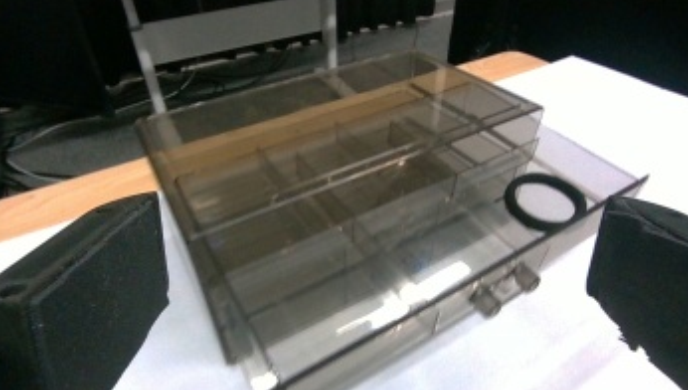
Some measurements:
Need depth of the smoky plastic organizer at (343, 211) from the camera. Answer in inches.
9.3 in.
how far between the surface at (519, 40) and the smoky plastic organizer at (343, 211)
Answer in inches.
55.0 in.
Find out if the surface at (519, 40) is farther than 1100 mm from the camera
Yes.
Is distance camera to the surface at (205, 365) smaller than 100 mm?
No.
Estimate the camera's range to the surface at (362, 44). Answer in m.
2.367 m.
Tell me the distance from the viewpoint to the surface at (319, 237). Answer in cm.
23.1 cm.
